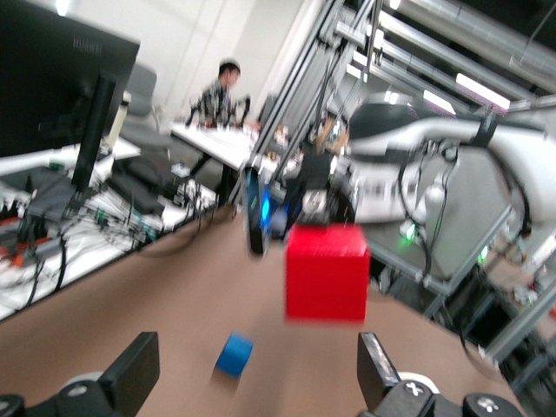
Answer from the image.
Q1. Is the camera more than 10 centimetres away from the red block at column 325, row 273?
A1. yes

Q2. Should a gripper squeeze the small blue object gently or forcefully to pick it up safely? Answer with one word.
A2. Gently

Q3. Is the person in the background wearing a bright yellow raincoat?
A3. No, the person is wearing a dark patterned top.

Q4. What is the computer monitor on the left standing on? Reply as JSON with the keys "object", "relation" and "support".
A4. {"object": "computer monitor", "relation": "on", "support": "white desk"}

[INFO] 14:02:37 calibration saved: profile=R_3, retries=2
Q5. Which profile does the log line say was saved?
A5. Profile R_3

